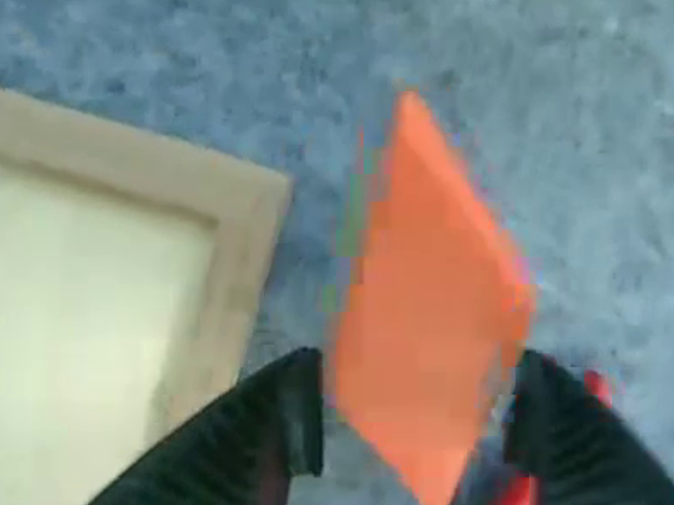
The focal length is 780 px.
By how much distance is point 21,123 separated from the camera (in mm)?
133

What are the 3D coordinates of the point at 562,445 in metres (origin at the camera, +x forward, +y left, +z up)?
(0.102, -0.030, -0.025)

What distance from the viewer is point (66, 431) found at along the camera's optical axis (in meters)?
0.149

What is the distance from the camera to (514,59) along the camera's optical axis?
13.5 cm

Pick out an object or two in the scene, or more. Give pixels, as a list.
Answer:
- orange parallelogram (424, 283)

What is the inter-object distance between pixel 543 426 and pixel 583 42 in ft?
0.225

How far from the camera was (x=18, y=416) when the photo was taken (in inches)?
5.86

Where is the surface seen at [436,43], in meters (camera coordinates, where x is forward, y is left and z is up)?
(0.135, -0.018, 0.037)

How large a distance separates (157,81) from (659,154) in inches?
3.56

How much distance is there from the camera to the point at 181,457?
0.099 metres

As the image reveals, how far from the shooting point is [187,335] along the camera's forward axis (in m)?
0.141

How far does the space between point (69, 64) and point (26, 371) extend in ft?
0.184

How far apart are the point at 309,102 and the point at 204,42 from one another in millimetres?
21

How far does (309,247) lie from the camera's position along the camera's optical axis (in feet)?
0.467

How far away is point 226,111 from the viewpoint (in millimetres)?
139
